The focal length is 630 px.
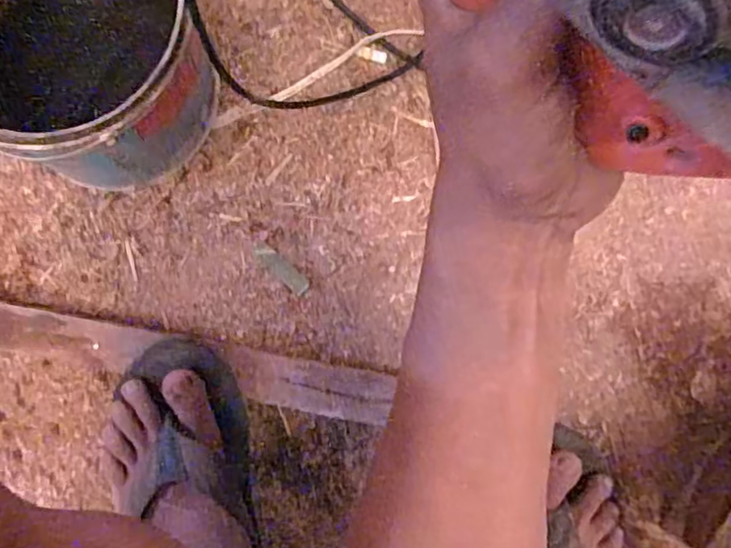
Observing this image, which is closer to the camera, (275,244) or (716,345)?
(275,244)

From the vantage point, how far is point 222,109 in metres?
0.56

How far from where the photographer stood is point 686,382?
0.63 metres

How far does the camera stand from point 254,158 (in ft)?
1.78

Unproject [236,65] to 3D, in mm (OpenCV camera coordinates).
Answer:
(-121, -195, 566)

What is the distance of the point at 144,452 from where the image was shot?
486 mm

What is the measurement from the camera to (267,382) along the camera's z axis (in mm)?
533

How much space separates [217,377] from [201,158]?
0.20 metres

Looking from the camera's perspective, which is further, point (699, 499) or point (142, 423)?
point (699, 499)

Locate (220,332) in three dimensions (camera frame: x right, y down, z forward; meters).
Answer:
(-0.129, 0.052, 0.553)

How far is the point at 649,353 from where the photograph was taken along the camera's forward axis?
0.63 meters

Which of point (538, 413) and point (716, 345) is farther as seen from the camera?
point (716, 345)

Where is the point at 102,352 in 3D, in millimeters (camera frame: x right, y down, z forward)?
(-217, 64, 507)

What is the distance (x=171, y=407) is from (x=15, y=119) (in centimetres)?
25.8

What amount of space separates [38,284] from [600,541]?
53.2 cm

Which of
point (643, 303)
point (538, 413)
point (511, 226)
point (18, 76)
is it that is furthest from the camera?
point (643, 303)

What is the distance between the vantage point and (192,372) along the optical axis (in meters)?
0.50

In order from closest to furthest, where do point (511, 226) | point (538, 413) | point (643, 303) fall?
point (511, 226) < point (538, 413) < point (643, 303)

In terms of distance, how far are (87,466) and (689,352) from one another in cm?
55.8

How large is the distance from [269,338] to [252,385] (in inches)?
1.81

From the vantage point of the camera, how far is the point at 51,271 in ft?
1.76

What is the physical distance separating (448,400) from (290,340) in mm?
339

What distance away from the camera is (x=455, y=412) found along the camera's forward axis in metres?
0.23
